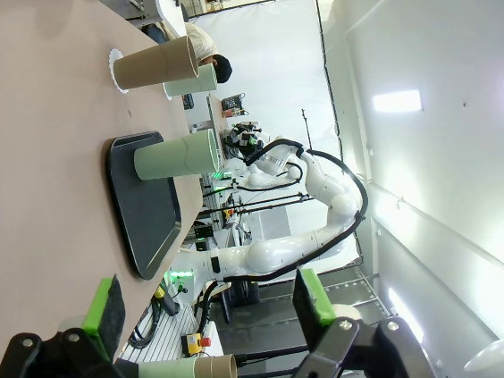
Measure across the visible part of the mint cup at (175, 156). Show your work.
True size ≈ 7.0 cm
Edges: (173, 139), (178, 176)
Size in pixels = sqrt((178 - 173)^2 + (176 - 139)^2) = 37 px
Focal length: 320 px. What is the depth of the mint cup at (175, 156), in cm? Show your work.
Depth = focal length * true size / size in pixels = 320 * 7.0 / 37 = 60.5 cm
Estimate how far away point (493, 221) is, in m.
1.620
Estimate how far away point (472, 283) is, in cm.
184.9
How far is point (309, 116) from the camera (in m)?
3.706
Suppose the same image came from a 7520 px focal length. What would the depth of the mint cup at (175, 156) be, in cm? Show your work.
Depth = focal length * true size / size in pixels = 7520 * 7.0 / 37 = 1422.7 cm
